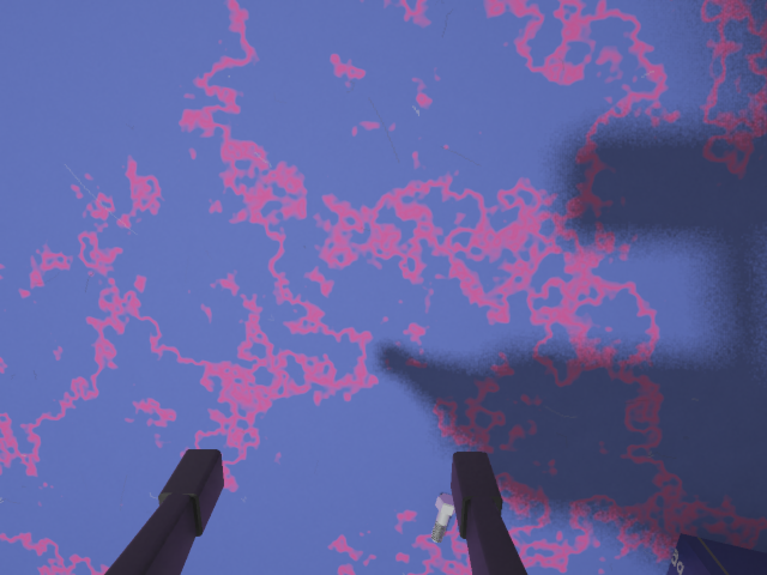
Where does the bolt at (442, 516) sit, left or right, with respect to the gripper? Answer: right
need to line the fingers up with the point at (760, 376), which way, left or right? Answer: right
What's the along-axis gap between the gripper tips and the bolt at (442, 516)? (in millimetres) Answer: about 91 mm
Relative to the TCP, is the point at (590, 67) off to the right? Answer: yes
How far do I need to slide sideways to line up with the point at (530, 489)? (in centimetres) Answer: 8.3 cm to the right
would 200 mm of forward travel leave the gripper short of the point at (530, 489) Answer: no
